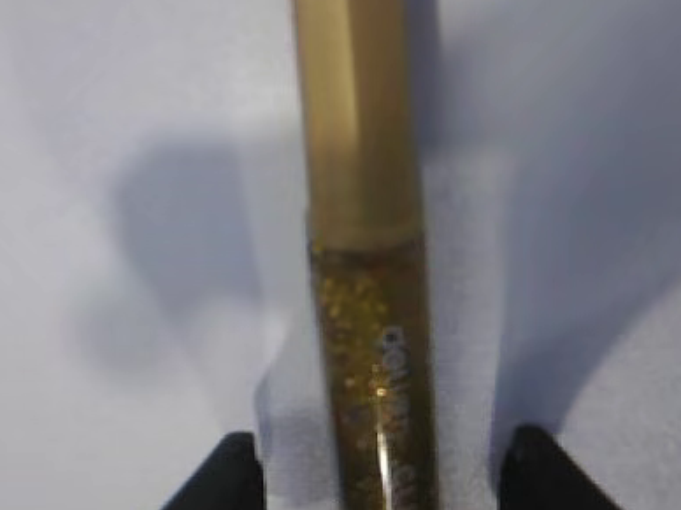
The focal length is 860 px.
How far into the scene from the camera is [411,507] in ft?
0.352

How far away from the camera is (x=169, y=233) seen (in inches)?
4.51

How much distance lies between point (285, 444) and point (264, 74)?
54 millimetres

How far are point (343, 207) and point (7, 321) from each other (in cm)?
5.9

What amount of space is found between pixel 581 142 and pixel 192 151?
47 mm

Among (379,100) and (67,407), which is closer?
(379,100)

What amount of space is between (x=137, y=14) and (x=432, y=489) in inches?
2.70

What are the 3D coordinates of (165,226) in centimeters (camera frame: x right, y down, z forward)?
(-2.3, -0.4, 11.4)

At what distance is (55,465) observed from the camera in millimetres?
135

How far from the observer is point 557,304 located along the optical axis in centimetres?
10.8

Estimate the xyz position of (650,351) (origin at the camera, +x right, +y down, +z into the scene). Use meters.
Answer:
(0.040, 0.012, 0.109)

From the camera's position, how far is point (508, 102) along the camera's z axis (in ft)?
0.324

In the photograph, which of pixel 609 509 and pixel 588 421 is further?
pixel 588 421

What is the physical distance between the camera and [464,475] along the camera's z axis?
0.122m

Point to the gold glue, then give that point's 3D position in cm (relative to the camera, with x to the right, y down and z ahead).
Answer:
(367, 202), at (0.3, -0.6, 9.3)

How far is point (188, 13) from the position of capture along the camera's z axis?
0.102m

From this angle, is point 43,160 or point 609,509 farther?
point 43,160

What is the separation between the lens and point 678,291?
105 mm
